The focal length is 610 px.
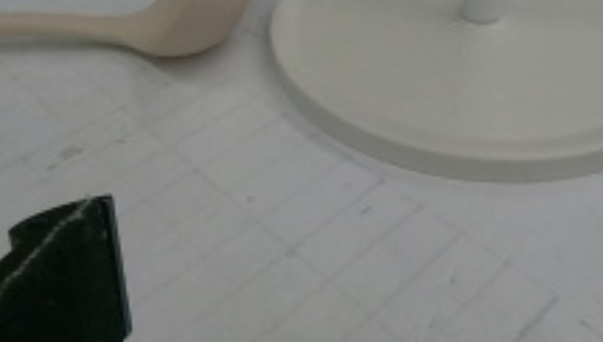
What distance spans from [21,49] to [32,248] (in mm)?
279

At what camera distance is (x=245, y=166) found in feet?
0.80

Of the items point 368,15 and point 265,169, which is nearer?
point 265,169

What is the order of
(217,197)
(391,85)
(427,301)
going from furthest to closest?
(391,85)
(217,197)
(427,301)

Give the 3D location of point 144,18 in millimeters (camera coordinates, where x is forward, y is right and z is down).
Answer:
(314, -77, -76)

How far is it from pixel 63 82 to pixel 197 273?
0.14 metres

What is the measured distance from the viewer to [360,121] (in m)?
0.24

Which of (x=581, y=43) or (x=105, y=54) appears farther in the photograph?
(x=105, y=54)

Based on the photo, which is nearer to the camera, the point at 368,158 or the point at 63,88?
the point at 368,158

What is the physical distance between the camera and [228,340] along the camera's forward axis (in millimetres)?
187

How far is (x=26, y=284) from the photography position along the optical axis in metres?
0.07

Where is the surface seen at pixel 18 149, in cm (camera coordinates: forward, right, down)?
(26.5, -11.8, -0.9)

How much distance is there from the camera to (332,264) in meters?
0.20

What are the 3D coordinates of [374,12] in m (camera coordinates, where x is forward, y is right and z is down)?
(0.303, 0.037, -0.078)

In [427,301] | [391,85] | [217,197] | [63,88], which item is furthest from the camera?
[63,88]

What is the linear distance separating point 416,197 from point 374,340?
0.205ft

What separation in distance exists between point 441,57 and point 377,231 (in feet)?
0.33

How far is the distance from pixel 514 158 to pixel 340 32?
11.1cm

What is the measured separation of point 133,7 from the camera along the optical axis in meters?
0.35

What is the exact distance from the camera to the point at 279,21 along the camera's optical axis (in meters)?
0.30

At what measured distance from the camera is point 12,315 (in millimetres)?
71

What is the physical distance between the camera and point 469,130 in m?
0.23

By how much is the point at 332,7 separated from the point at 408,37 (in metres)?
0.05
